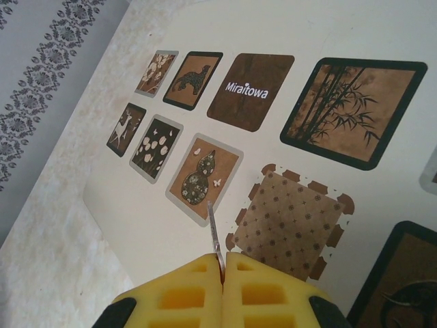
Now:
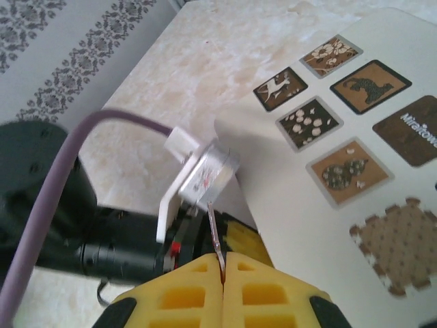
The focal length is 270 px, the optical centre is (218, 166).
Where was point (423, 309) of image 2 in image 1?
out of view
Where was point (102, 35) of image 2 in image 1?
[54, 47]
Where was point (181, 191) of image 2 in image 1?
moved
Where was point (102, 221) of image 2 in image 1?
moved
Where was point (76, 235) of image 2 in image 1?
moved
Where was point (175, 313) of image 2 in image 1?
on the gripper
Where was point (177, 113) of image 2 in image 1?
hidden
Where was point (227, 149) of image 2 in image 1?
moved
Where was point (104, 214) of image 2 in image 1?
moved
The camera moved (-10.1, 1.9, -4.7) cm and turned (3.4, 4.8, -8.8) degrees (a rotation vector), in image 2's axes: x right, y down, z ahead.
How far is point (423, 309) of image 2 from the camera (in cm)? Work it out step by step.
Same point in image 1: out of view, so can't triangulate
Depth: about 12.0 cm
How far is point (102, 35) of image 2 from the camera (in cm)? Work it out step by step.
Same point in image 1: (54, 47)
Lens distortion: small
With the camera's turn undone = (54, 47) rotated by (-3.4, -4.8, 8.8) degrees = (47, 34)
Disparity in x = 47 - 102 = -55 px
Pixels from centre = 47 - 218 = -171 px
Depth = (focal length * move right - pixels from centre * move ahead) / disparity = (270 * (-10.1) - (-171) * (-4.7)) / (-55) = (-2727 - 803.7) / (-55) = -3530.7 / (-55) = 64.2 cm
